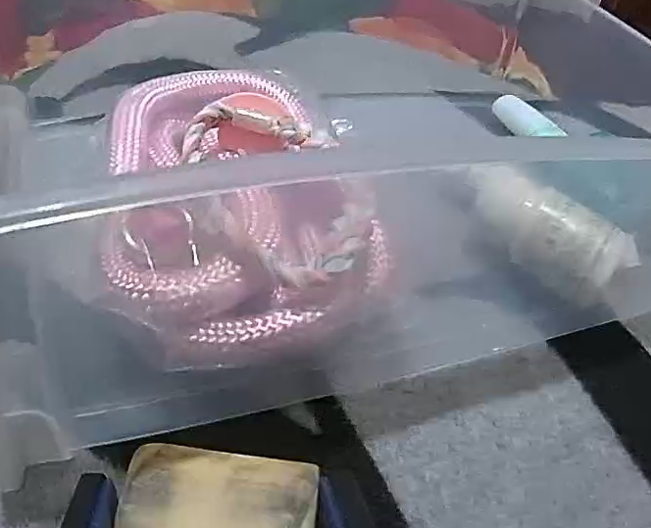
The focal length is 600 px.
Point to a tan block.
216,508
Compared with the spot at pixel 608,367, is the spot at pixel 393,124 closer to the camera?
No
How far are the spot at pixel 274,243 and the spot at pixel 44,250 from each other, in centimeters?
Approximately 3.6 centimetres
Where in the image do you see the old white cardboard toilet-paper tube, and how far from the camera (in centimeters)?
Not in frame
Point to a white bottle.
551,225
